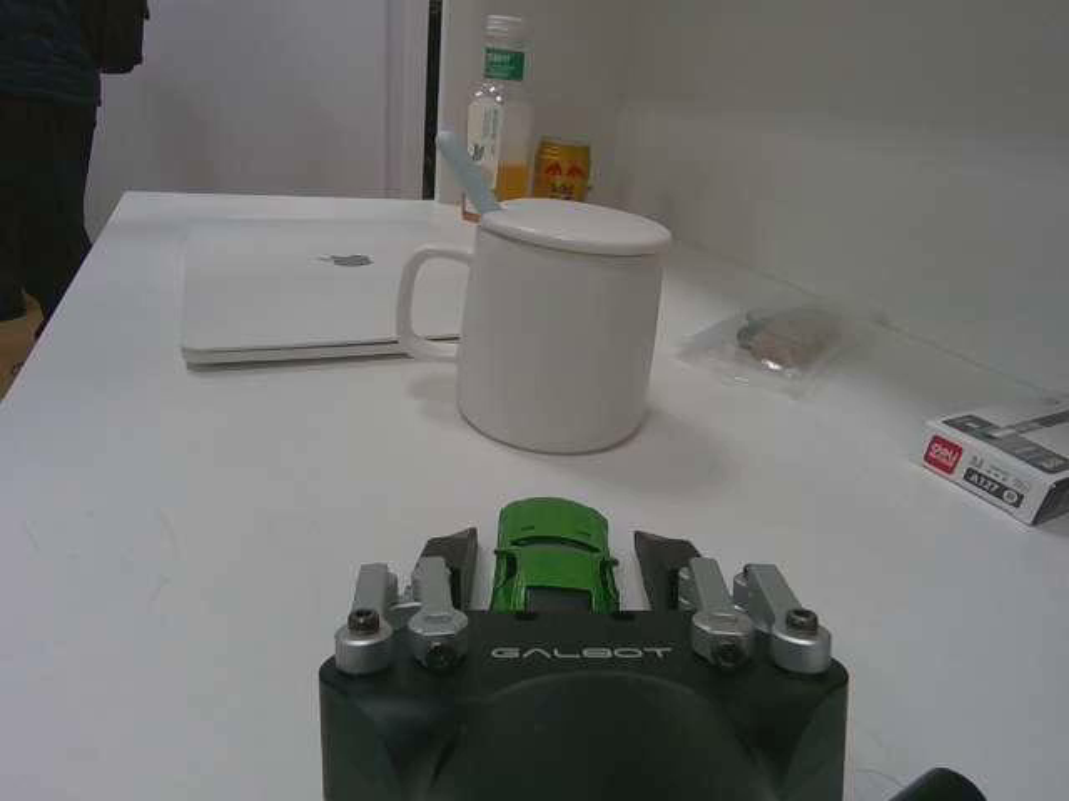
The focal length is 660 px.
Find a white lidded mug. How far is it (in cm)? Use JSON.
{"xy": [560, 326], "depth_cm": 26.6}
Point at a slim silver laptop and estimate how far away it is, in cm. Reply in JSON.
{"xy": [319, 292], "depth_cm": 42.1}
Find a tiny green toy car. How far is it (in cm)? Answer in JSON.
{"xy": [555, 556], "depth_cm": 19.4}
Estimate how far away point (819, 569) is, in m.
0.236
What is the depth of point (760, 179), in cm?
63.3
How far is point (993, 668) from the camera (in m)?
0.201
